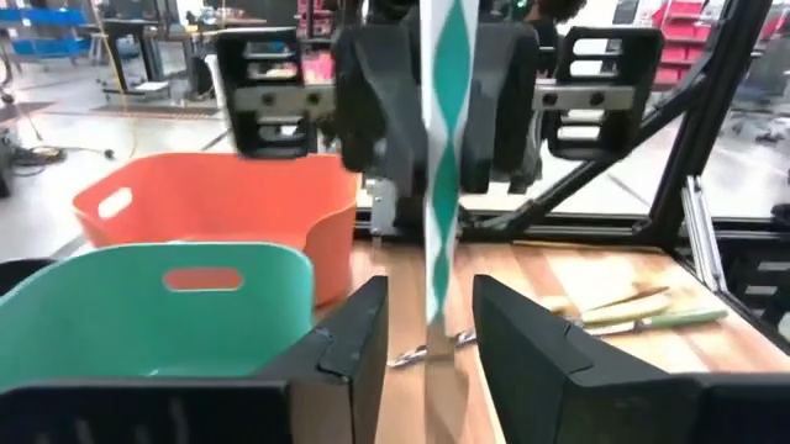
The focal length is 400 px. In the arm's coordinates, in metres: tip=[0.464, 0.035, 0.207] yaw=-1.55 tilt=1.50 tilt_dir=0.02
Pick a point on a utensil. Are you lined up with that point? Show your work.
Utensil: at (435, 185)
Where the gripper would land, going straight down: below the image
Offset right in the image: about -0.001 m
Offset up in the image: about 0.016 m
Image right, in the arm's axes = (cos(yaw), sin(yaw)) = (cos(-1.55), sin(-1.55)) = (0.021, -1.000)
Image up, in the arm's axes = (-sin(yaw), cos(yaw)) = (1.000, 0.021)
Move = offset right * image right + offset up * image up = -0.001 * (0.021, -1.000) + 0.016 * (1.000, 0.021) = (0.016, 0.001) m
New position = tip + move = (0.464, 0.035) + (0.016, 0.001) = (0.480, 0.036) m
Length of the move = sqrt(0.016^2 + 0.001^2) = 0.016 m
Lined up (within 0.02 m)? 0.016 < 0.02, so yes
